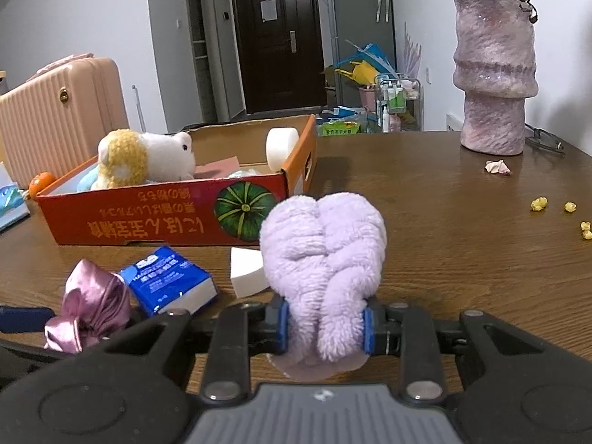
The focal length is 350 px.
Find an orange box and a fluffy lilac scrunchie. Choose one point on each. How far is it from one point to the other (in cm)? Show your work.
Orange box: pixel (222, 211), depth ≈ 29.9 cm
Fluffy lilac scrunchie: pixel (322, 249), depth ≈ 13.0 cm
Offset in the image plane ≈ 9.2 cm
Depth offset = 29.9 - 13.0 = 16.9 cm
Straight-line distance = sqrt(offset in the image plane^2 + depth offset^2) = sqrt(9.2^2 + 16.9^2) = 19.2 cm
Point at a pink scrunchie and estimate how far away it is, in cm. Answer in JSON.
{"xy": [96, 307], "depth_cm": 18.9}
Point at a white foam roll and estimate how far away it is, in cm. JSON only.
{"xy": [281, 139], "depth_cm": 44.8}
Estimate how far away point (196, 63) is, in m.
3.388
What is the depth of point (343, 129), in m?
2.686
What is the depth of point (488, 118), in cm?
46.2
